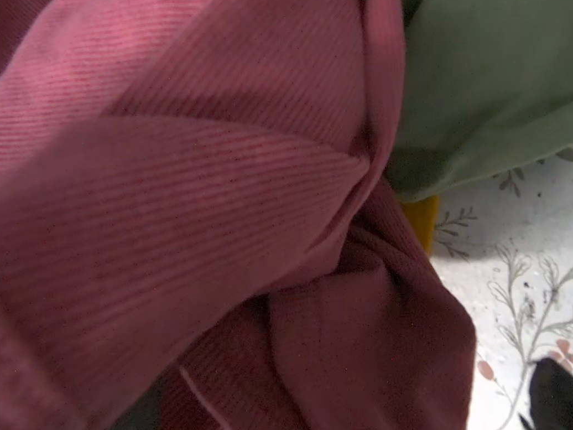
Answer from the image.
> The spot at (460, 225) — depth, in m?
about 0.165 m
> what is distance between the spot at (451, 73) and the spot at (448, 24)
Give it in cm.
about 1.6 cm
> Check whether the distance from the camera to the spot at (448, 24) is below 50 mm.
no
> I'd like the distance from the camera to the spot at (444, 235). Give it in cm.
about 16.9 cm
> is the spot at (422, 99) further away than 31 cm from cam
no
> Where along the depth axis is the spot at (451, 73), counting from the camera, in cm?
about 11.7 cm
